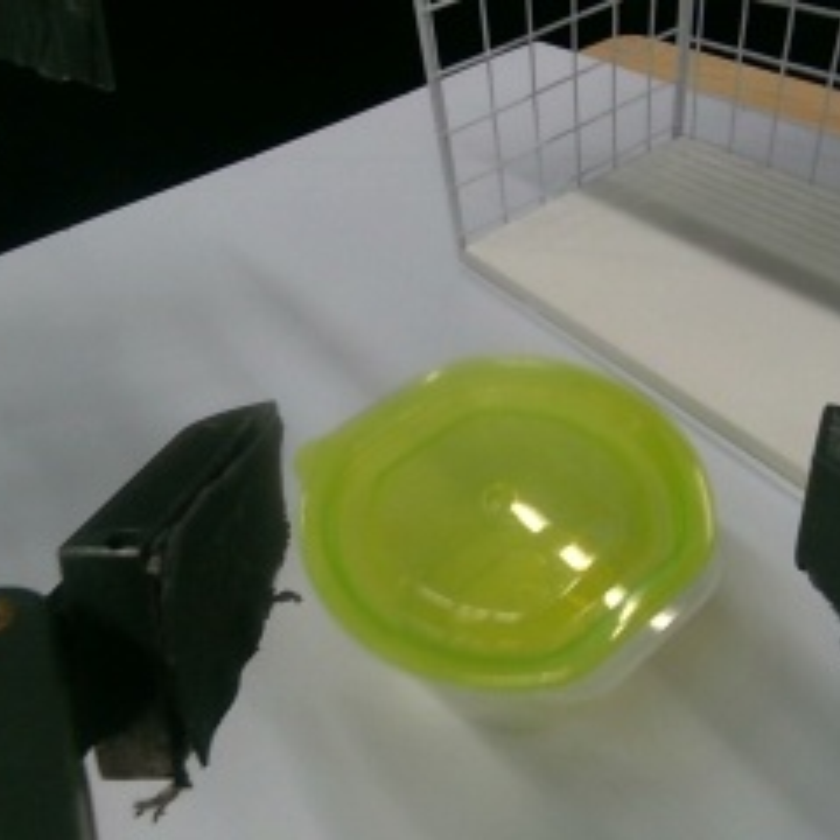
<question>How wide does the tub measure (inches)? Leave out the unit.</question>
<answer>3.9</answer>
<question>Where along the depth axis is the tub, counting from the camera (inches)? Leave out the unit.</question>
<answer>8.3</answer>
